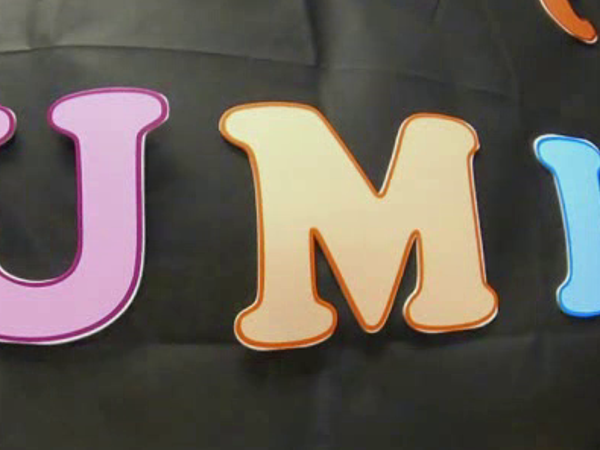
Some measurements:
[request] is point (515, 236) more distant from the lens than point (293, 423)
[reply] yep
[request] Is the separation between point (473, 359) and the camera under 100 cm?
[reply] yep
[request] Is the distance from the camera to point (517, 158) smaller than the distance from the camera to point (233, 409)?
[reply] nope
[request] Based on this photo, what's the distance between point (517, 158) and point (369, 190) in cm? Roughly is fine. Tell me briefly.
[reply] About 25 cm apart.
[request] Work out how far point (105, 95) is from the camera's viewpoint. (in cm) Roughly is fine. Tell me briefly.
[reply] Approximately 49 cm.
